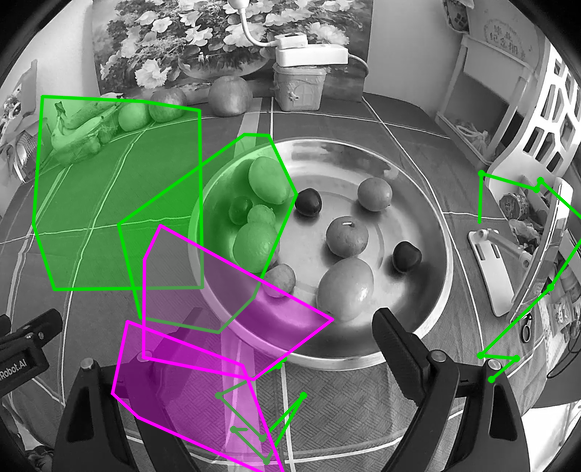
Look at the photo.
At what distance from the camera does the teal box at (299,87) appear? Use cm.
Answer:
28.5
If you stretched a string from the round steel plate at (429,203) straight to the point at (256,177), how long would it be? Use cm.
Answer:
17.1
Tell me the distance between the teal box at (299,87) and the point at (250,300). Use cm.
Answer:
32.1
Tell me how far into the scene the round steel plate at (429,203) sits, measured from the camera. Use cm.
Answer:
18.9
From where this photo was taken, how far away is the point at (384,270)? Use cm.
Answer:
18.4
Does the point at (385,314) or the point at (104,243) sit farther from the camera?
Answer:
point at (104,243)
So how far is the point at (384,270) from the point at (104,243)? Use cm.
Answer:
29.1
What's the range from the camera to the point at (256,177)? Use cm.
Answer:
19.6
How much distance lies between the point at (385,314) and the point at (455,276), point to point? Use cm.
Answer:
15.0
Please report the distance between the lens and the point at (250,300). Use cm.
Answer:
16.3
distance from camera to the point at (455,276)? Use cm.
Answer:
18.1
